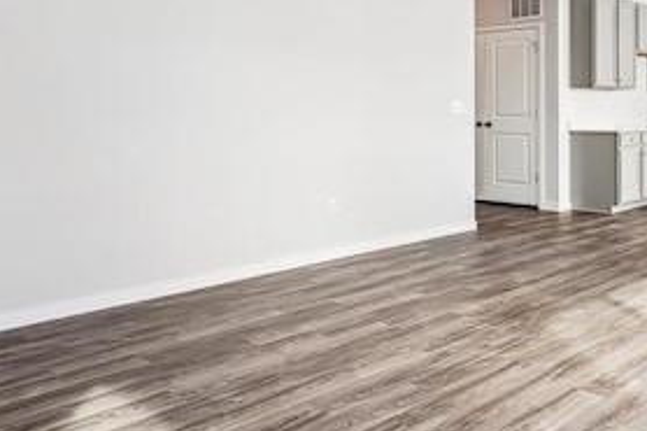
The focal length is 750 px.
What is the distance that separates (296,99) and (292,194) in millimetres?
679

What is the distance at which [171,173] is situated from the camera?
15.6 ft

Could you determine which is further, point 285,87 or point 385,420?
point 285,87

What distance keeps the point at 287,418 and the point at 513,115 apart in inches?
235

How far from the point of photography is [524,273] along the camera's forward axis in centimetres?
502

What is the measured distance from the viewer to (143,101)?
4.58 metres

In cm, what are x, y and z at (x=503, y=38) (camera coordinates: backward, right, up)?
(-815, 206, 201)

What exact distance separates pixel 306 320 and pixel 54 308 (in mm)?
1371

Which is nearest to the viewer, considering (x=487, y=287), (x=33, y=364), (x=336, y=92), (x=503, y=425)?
(x=503, y=425)

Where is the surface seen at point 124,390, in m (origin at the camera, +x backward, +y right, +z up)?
(-3.31, -0.79, -0.69)

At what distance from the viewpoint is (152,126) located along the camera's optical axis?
183 inches

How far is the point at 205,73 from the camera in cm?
484

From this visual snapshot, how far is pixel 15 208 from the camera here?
13.7ft

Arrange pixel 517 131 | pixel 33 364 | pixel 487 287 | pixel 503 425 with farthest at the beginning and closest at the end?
pixel 517 131 → pixel 487 287 → pixel 33 364 → pixel 503 425

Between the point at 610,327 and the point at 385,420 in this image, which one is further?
the point at 610,327

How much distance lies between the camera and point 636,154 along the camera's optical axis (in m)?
7.89

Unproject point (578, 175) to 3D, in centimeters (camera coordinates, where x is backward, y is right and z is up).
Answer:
(-792, 281, 43)

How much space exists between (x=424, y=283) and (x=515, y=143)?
152 inches

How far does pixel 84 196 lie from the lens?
4.42 meters

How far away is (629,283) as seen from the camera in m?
4.64

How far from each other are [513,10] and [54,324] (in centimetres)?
592

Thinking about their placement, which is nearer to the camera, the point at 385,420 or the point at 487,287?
the point at 385,420

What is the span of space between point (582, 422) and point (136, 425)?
162 cm
